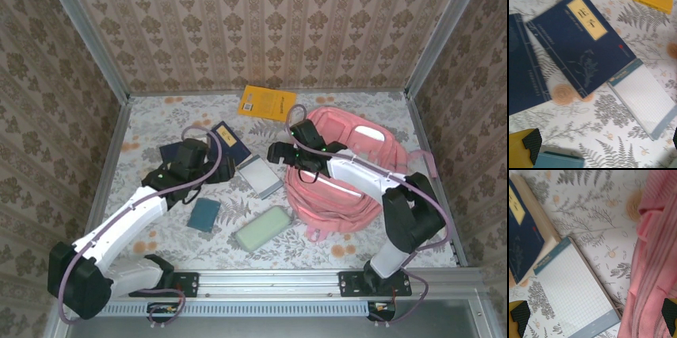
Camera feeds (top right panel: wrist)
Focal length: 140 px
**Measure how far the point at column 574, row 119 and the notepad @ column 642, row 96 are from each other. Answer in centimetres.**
13.9 centimetres

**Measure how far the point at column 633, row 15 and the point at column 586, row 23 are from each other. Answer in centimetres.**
14.3 centimetres

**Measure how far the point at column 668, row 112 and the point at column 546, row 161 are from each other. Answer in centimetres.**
24.2 centimetres

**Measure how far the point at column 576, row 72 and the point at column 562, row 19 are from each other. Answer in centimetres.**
11.1 centimetres

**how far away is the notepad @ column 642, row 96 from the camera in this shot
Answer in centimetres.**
26.8 centimetres

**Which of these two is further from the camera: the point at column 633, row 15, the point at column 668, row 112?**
the point at column 633, row 15

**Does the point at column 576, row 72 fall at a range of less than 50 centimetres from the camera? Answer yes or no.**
yes

